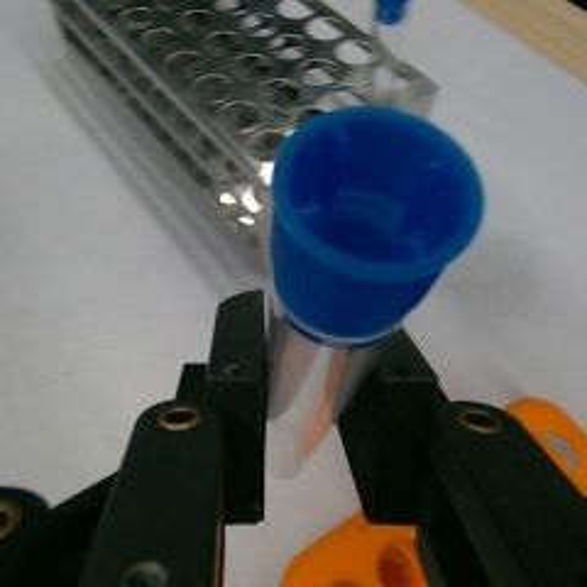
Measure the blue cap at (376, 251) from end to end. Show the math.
Actual span ≈ 2.3 cm
Edges: (376, 108), (376, 333)
Span in the image = 333 − 108 = 225 px
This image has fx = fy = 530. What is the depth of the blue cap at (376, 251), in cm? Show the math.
Depth = focal length × actual span / span in the image = 530 × 2.3 / 225 = 5.4 cm
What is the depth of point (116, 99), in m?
0.357
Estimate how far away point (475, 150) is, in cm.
32.3
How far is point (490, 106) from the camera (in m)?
0.340
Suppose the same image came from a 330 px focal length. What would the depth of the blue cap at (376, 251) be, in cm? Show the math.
Depth = focal length × actual span / span in the image = 330 × 2.3 / 225 = 3.4 cm
